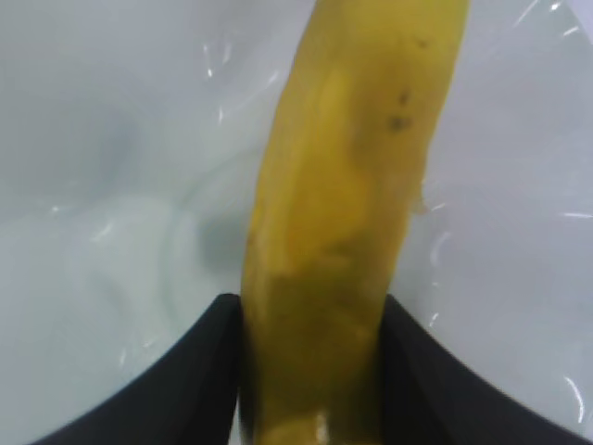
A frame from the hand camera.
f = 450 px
Q: alignment move for the banana at pixel (343, 203)? No need to be exact.
A: 0.01 meters right and 0.04 meters up.
Q: From where this photo was taken, how far away is the banana at pixel (343, 203)? No need to be exact.
A: 0.09 meters.
